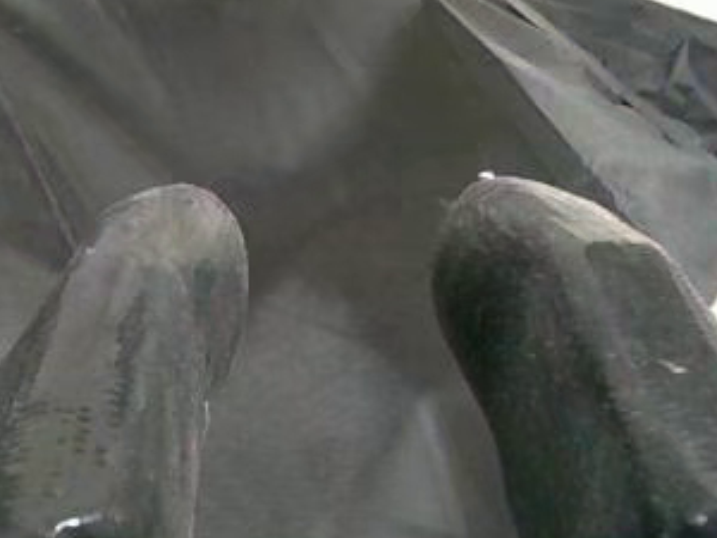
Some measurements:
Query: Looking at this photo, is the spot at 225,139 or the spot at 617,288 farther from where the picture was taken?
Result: the spot at 225,139
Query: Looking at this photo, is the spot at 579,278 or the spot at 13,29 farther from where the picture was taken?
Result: the spot at 13,29
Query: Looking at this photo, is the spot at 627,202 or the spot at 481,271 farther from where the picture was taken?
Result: the spot at 627,202
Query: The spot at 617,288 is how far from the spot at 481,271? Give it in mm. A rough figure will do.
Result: ~20mm
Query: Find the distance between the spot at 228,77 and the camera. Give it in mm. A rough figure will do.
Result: ~301mm
